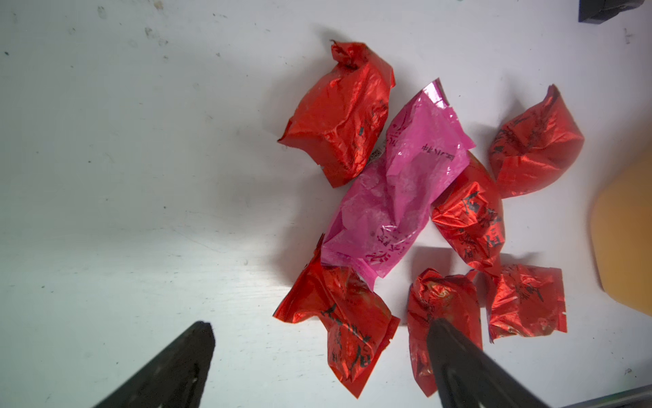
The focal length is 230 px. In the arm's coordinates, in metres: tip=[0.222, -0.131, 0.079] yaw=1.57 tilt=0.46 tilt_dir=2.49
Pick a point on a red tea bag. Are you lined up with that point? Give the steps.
Red tea bag: at (537, 143)
Going straight down, the gripper lands at: (303, 284)
Gap right in the image: about 0.181 m
Gap up in the image: about 0.081 m
Image right, in the arm's axes = (cos(yaw), sin(yaw)) = (cos(1.57), sin(1.57)) = (0.001, 1.000)
Image up, in the arm's axes = (-sin(yaw), cos(yaw)) = (-1.000, 0.001)
Move = gap right * image right + gap up * image up = 0.181 * (0.001, 1.000) + 0.081 * (-1.000, 0.001) = (-0.081, 0.181) m
New position = tip + move = (0.222, -0.131) + (-0.081, 0.181) = (0.141, 0.050) m
Distance to move = sqrt((-0.081)^2 + 0.181^2) = 0.198 m
Lined up (within 0.02 m)? 0.198 >= 0.02, so no
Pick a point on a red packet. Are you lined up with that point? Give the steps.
Red packet: at (336, 123)
Going straight down, the gripper lands at: (303, 284)
Gap right in the image: about 0.019 m
Gap up in the image: about 0.086 m
Image right, in the arm's axes = (cos(yaw), sin(yaw)) = (cos(1.57), sin(1.57)) = (0.001, 1.000)
Image up, in the arm's axes = (-sin(yaw), cos(yaw)) = (-1.000, 0.001)
Move = gap right * image right + gap up * image up = 0.019 * (0.001, 1.000) + 0.086 * (-1.000, 0.001) = (-0.086, 0.019) m
New position = tip + move = (0.222, -0.131) + (-0.086, 0.019) = (0.136, -0.112) m
Distance to move = sqrt((-0.086)^2 + 0.019^2) = 0.088 m
Lined up (within 0.02 m)? 0.088 >= 0.02, so no
